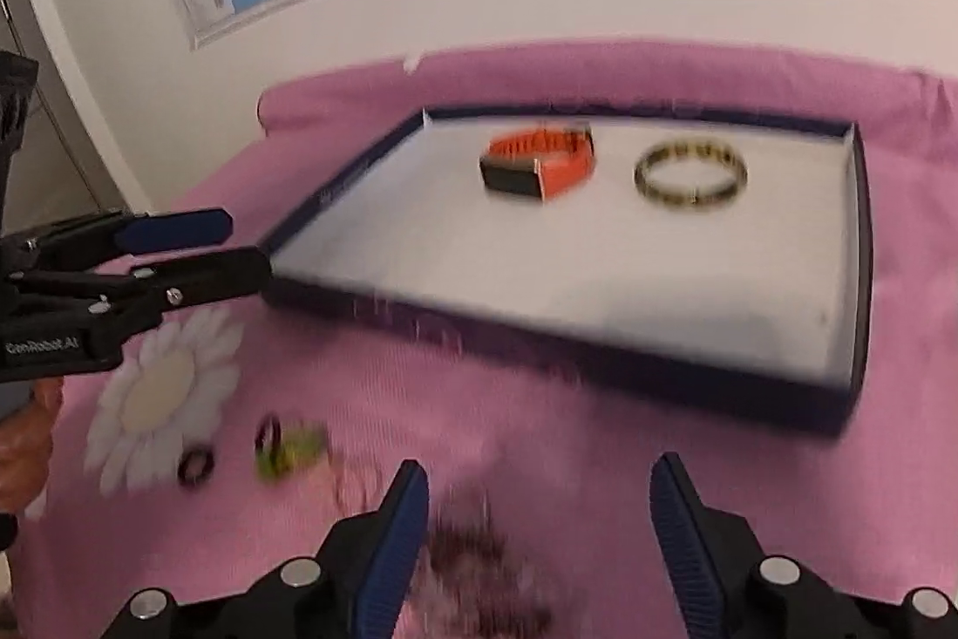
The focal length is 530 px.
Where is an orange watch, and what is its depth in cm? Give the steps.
Position in the image: (540, 162)
Endpoints: (480, 163), (594, 163)
Apparent size = 594 - 480 = 114 px
Real size: about 6.3 cm
Depth = focal length * real size / apparent size = 530 * 6.3 / 114 = 29.3 cm
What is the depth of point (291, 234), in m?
0.291
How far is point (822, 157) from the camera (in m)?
0.256
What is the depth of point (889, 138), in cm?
27.9
